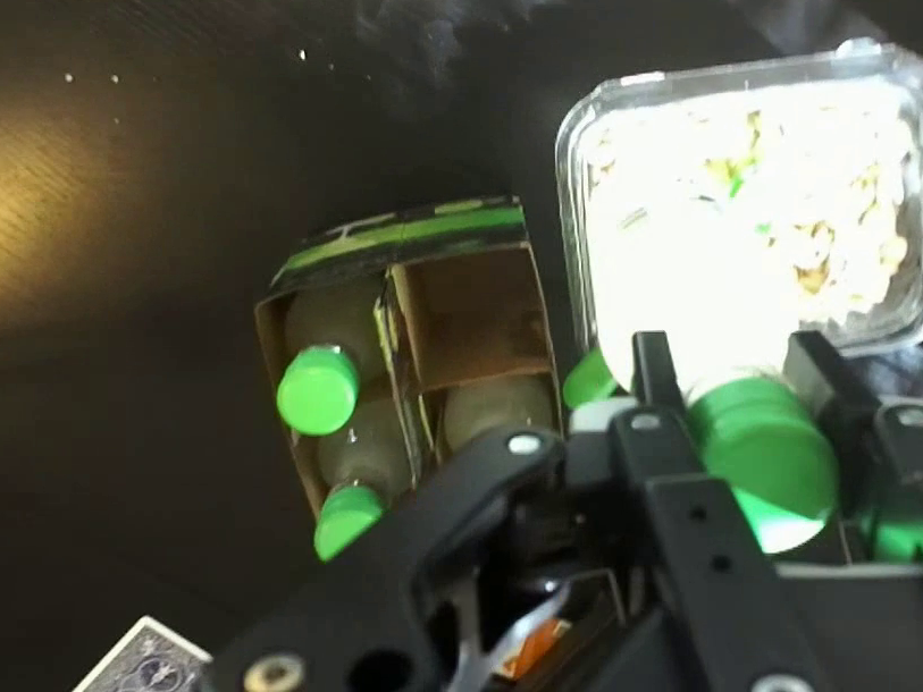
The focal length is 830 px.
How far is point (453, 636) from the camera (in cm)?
9.9
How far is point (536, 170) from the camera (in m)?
0.438
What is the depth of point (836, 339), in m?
0.414
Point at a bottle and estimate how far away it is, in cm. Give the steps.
Position in the image: (502, 401)
Edge pixels: (442, 422), (548, 396)
Size in pixels = sqrt((548 - 442)^2 + (422 - 396)^2) = 109 px
Real size ≈ 4.9 cm
Distance from the camera = focal length * real size / size in pixels = 830 * 4.9 / 109 = 37.3 cm
